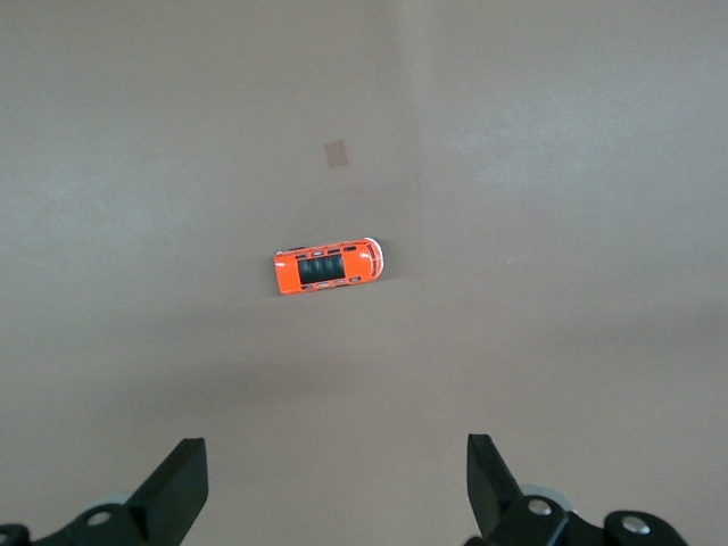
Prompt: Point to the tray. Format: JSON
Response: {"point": null}

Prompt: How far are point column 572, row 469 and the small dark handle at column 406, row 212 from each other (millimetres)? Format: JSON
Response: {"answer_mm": null}

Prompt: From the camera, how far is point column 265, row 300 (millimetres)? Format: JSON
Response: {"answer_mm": 547}

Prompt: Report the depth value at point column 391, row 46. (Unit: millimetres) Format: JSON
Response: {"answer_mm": 503}

